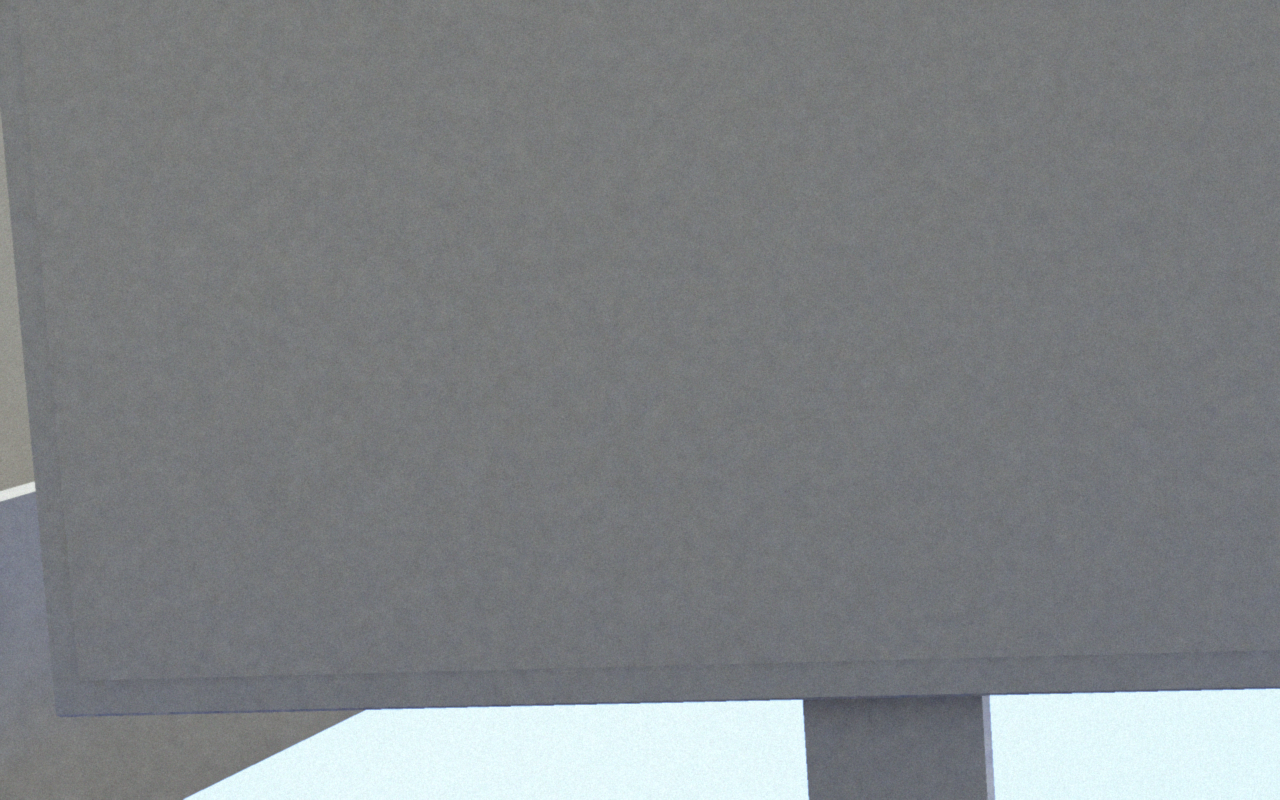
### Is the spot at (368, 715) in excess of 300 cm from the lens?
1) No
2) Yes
1

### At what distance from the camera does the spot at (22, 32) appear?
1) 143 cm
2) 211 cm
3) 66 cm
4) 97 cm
4

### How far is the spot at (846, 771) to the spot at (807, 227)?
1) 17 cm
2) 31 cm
1

